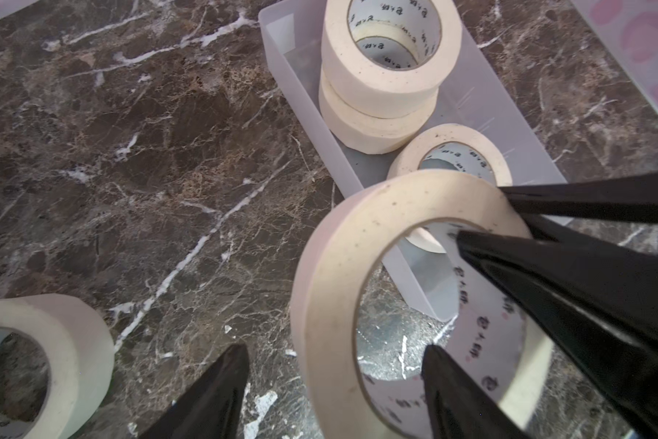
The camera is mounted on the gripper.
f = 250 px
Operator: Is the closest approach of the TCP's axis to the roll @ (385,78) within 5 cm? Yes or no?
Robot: No
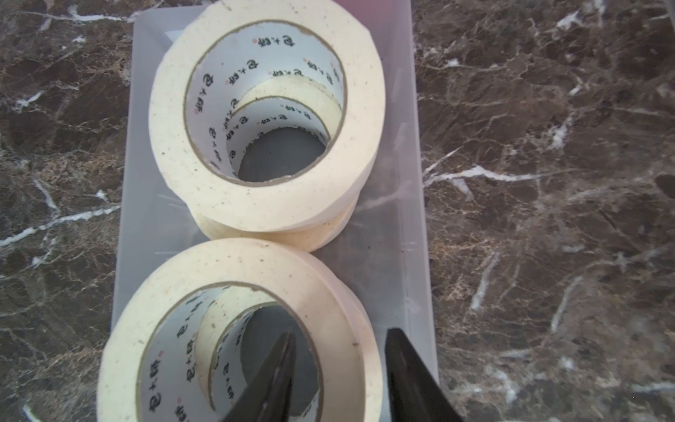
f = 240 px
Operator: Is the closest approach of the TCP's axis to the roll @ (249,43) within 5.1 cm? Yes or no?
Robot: No
